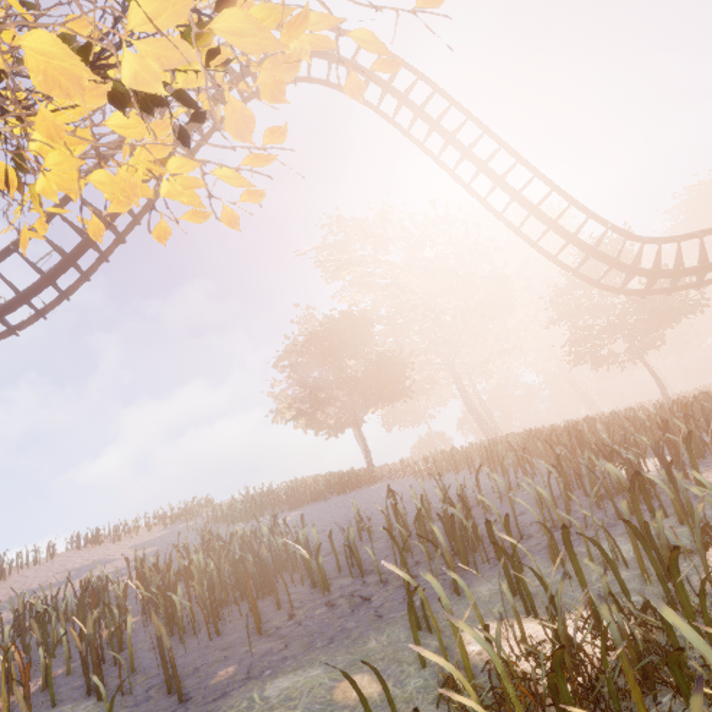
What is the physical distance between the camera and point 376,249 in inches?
1485

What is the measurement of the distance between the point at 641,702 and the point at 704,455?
8.79 meters

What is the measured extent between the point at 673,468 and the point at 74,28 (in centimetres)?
1205

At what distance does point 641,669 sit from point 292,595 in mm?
6292

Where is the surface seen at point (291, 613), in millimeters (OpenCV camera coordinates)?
(-1076, 4143, 7707)

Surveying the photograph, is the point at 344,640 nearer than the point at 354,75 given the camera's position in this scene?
No

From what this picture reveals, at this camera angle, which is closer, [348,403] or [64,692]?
[64,692]

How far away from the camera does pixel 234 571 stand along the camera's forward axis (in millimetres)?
9452

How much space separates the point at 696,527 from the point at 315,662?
4408 mm

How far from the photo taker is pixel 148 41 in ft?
11.3

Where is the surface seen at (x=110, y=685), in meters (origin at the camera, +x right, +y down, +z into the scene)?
(-3.64, 4.83, 6.96)

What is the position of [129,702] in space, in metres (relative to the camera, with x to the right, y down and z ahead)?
(-2.97, 4.48, 6.16)

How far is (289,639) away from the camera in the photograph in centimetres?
667

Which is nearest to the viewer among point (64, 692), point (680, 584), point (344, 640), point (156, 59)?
point (156, 59)

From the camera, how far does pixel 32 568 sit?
25356 mm

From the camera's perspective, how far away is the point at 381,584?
7.76 m

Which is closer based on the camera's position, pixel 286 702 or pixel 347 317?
pixel 286 702

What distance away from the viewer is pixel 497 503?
11004 mm

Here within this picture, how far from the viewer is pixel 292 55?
12.6 ft

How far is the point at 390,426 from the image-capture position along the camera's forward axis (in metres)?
78.6

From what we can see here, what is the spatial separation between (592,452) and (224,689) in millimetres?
8829

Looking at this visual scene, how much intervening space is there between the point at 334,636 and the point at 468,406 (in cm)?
3562

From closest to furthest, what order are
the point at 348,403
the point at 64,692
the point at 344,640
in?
the point at 344,640
the point at 64,692
the point at 348,403
